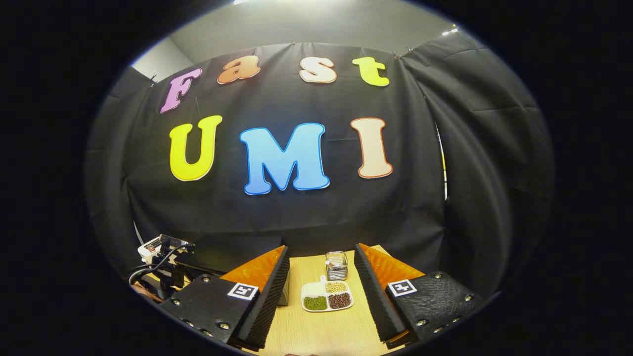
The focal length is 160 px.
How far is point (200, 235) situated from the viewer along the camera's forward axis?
57.3cm

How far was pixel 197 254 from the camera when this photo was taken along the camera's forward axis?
1.188 feet

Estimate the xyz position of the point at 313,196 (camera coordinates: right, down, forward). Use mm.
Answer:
(-18, 72, 669)

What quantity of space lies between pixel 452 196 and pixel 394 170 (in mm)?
371

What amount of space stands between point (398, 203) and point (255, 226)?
0.70 metres

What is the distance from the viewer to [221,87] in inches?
22.59

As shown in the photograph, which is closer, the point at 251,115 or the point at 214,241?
the point at 214,241

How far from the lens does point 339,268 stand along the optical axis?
1.654 ft

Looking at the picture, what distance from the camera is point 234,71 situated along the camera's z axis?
58.6 centimetres

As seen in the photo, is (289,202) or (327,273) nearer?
(327,273)

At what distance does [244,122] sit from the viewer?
0.61m

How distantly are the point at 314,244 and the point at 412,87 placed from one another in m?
1.19

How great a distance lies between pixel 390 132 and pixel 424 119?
26.8cm

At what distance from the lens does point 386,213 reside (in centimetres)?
72.6

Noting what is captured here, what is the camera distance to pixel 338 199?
0.69 meters

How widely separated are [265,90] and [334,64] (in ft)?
1.50

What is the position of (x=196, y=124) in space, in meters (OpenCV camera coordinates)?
(-0.584, -0.312, 0.553)

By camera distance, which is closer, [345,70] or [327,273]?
[327,273]

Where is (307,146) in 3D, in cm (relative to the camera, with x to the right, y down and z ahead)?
(-4.3, -16.7, 65.7)

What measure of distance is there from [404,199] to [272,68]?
1.06 m

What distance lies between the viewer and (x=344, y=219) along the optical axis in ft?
2.27
